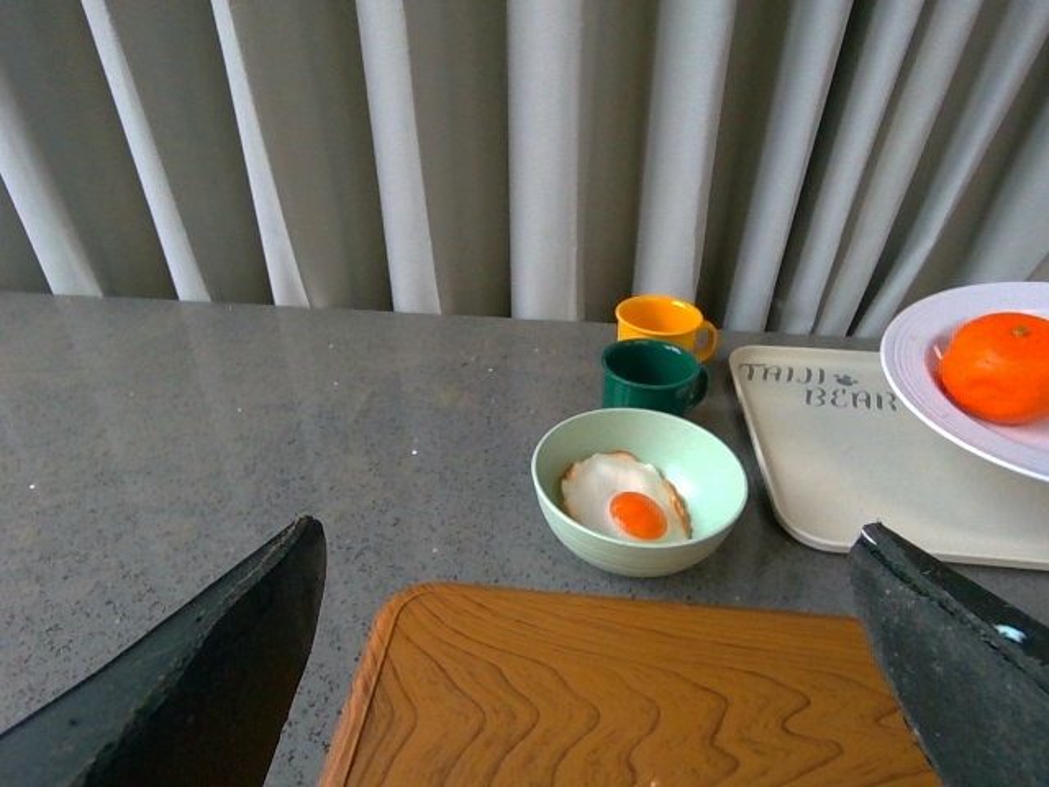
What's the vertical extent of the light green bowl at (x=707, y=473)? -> about 5.1 cm
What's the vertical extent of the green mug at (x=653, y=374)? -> about 6.5 cm
